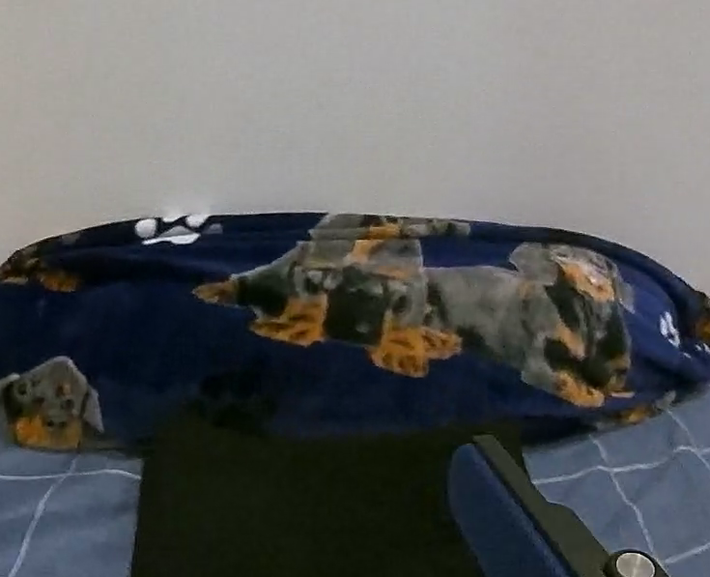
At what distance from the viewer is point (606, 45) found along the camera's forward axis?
0.612 meters

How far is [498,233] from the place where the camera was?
2.054 feet

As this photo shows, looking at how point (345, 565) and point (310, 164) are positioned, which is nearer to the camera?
point (345, 565)

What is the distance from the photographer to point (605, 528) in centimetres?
44.3

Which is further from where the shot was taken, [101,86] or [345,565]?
[101,86]

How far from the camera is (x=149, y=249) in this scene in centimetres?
56.2

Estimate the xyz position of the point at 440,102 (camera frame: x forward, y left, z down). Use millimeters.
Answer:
(609, -98, -192)

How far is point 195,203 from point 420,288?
0.251m

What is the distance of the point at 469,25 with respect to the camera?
1.918ft

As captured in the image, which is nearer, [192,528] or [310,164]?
[192,528]

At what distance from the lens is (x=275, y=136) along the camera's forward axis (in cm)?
59.6

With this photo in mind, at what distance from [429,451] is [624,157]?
1.450ft

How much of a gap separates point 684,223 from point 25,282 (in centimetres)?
80.8

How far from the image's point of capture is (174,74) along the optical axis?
0.557 meters

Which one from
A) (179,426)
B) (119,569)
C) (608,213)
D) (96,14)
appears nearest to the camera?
(119,569)

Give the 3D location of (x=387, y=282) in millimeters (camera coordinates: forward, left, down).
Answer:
(554, -31, -5)

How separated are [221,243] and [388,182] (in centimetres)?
18.9

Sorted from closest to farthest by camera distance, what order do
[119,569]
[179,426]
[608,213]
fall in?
[119,569]
[179,426]
[608,213]

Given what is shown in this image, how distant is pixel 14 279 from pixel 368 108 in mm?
419

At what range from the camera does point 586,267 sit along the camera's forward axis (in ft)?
1.985

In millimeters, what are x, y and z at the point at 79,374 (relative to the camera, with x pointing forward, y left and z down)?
(465, 231, 76)

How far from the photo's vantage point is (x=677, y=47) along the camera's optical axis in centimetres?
62.7

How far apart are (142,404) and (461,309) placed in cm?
29.0
